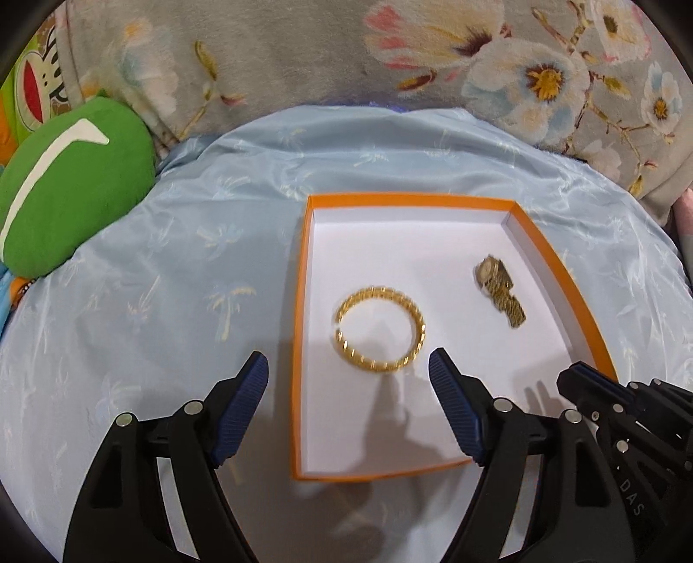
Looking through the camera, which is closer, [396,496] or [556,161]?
[396,496]

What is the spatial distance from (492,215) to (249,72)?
0.353 meters

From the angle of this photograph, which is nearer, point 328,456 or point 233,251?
point 328,456

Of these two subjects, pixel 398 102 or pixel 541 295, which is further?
pixel 398 102

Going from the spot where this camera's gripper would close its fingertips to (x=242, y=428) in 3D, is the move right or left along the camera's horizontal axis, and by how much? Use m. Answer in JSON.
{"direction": "left", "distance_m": 0.036}

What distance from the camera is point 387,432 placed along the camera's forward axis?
12.4cm

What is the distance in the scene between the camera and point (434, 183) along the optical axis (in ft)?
0.861

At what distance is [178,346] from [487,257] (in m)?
0.245

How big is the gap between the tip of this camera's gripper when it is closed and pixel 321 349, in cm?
3.2

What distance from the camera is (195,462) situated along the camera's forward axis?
4.8 cm

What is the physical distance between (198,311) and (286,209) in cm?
13.1

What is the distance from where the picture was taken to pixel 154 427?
61mm

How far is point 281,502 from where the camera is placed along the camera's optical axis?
0.317 feet

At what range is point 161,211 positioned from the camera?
24.4 cm

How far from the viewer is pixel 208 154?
0.321 metres

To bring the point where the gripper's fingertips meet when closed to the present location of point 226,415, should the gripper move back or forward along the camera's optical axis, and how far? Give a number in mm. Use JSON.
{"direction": "back", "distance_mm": 61}

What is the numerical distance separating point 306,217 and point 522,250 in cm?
20.5

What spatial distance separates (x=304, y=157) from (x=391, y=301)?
0.210 m

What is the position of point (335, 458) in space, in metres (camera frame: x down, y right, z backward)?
(0.091, -0.006, -0.114)

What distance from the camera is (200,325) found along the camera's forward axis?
167 mm

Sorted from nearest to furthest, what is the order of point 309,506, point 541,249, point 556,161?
1. point 309,506
2. point 541,249
3. point 556,161

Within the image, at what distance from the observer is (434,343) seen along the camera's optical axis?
0.522 feet

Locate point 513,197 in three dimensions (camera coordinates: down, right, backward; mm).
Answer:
(-95, 189, -250)

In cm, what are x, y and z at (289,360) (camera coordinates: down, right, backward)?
(4.8, -3.5, -15.4)

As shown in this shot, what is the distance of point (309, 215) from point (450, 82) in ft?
0.916

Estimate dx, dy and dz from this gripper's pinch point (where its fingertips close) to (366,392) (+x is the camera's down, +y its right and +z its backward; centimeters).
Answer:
(2.7, 1.1, -0.9)

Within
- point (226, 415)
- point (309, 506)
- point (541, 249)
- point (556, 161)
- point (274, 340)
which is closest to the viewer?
point (226, 415)
